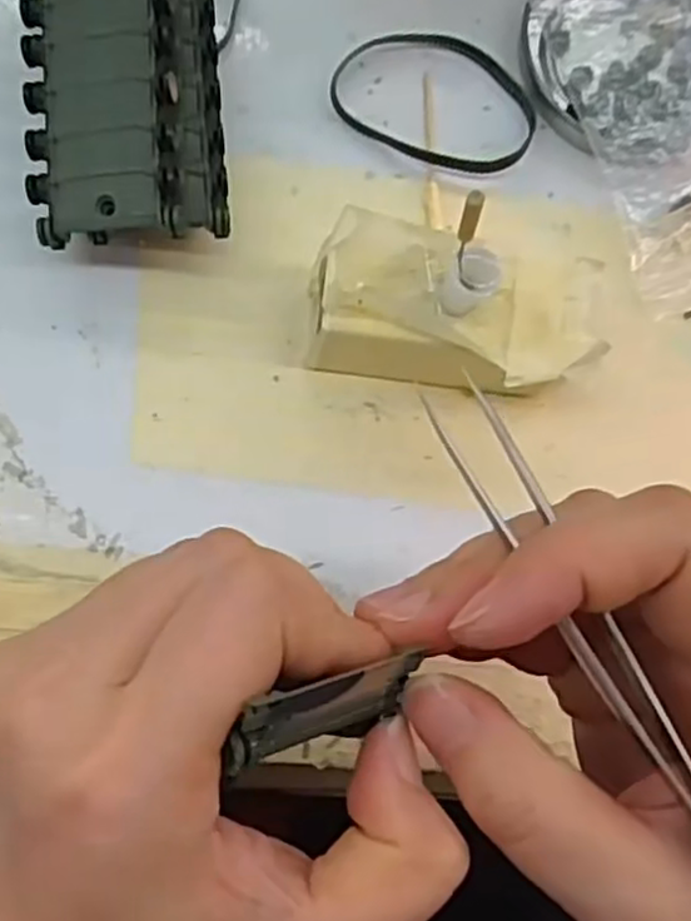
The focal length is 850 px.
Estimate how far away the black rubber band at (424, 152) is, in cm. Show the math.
Edges: (342, 58), (530, 142)
Actual size ≈ 7.0 cm
Apparent size = √((530 - 342)² + (142 - 58)²) = 206 px
Distance = focal length · actual size / apparent size = 850 · 7.0 / 206 = 28.9 cm
